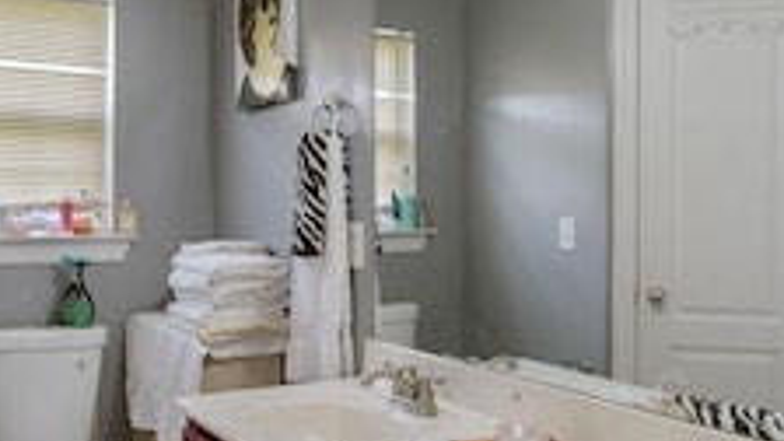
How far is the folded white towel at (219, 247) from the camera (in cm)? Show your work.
Opposite edges: (178, 247), (271, 247)
Physical size ≈ 30.6 cm
Size in the image = 271 - 178 = 93 px
Focal length ≈ 860 px
Depth = focal length · physical size / size in the image = 860 · 30.6 / 93 = 283.0 cm
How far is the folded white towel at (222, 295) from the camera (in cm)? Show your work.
Opposite edges: (171, 298), (289, 293)
Physical size ≈ 37.4 cm
Size in the image = √((289 - 171)² + (298 - 293)²) = 118 px
Depth = focal length · physical size / size in the image = 860 · 37.4 / 118 = 272.6 cm
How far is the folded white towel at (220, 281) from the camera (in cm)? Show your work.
Opposite edges: (168, 279), (288, 279)
Physical size ≈ 38.1 cm
Size in the image = 288 - 168 = 120 px
Depth = focal length · physical size / size in the image = 860 · 38.1 / 120 = 273.1 cm
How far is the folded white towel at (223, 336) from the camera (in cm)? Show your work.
Opposite edges: (162, 318), (287, 322)
Physical size ≈ 38.8 cm
Size in the image = √((287 - 162)² + (322 - 318)²) = 125 px
Depth = focal length · physical size / size in the image = 860 · 38.8 / 125 = 266.9 cm
